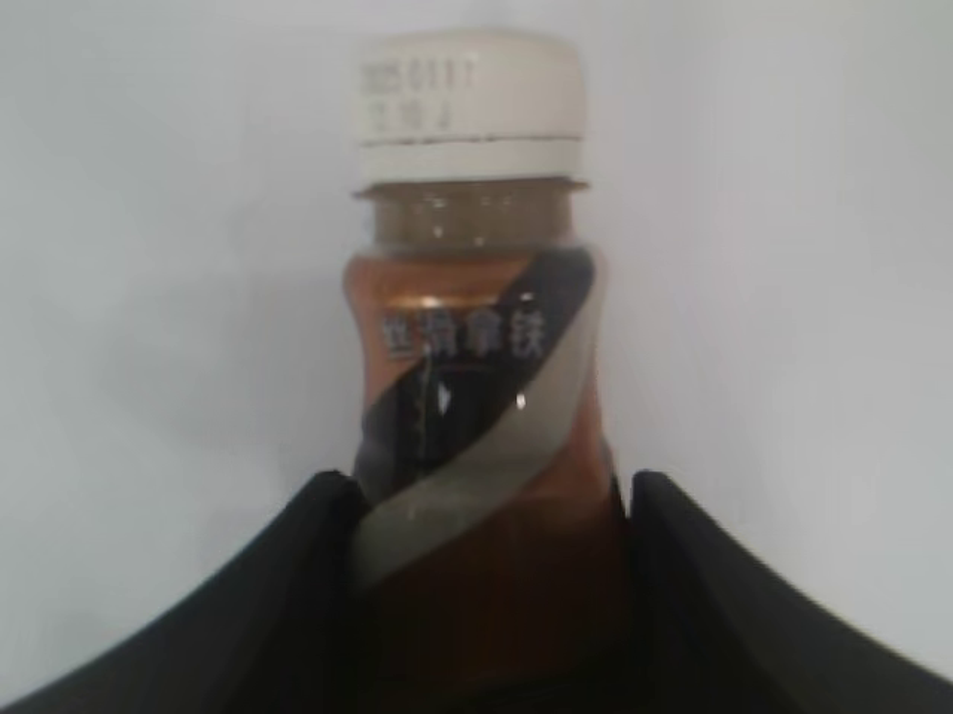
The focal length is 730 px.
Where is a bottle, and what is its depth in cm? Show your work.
Pixel: (487, 554)
Opposite edges: (364, 374), (593, 365)
Apparent size = √((593 − 364)² + (374 − 365)²) = 229 px
Real size ≈ 3.2 cm
Distance = focal length × real size ÷ apparent size = 730 × 3.2 ÷ 229 = 10.2 cm
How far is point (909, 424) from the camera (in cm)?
15.8
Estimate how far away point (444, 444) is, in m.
0.09
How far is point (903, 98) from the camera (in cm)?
14.2
